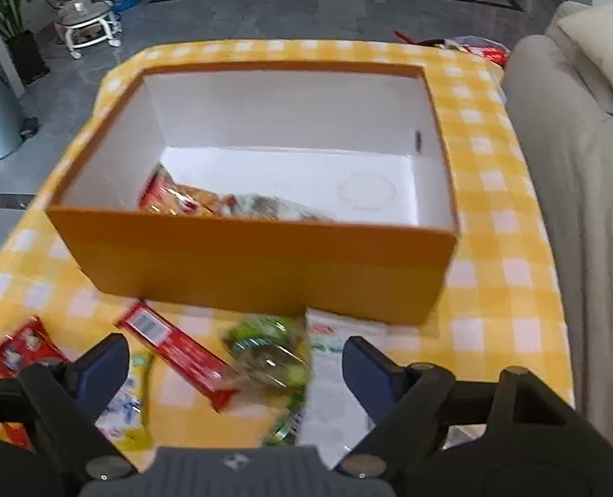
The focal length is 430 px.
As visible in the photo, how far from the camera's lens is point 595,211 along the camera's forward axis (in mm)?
514

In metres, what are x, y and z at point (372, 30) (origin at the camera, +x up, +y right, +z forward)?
(0.907, 0.305, 1.655)

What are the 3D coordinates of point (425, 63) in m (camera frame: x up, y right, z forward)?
(0.285, 0.194, 0.622)

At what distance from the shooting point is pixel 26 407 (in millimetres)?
72

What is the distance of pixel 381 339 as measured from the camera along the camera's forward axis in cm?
33.3

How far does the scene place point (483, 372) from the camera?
12.48 inches

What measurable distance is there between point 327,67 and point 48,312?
14.19 inches

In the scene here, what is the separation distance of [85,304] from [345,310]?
0.23 metres

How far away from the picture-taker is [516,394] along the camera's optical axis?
0.08 m

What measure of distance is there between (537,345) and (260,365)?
23.3cm

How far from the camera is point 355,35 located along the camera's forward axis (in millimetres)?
1619

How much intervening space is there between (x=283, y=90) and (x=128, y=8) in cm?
224.7

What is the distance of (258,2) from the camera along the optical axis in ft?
6.34

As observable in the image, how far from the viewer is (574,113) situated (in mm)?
605

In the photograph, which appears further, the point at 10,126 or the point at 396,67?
the point at 10,126

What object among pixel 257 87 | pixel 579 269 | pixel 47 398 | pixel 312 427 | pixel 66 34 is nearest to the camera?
pixel 47 398

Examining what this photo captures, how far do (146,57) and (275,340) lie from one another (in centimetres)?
61.9

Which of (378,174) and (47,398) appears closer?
(47,398)

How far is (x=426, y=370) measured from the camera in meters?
0.10

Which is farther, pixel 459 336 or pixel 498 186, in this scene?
pixel 498 186

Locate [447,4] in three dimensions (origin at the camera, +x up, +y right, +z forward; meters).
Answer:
(1.219, 0.765, 1.882)

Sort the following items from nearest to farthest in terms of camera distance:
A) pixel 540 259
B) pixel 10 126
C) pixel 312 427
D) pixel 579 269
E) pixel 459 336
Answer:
pixel 312 427
pixel 459 336
pixel 540 259
pixel 579 269
pixel 10 126

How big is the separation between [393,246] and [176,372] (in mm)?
193
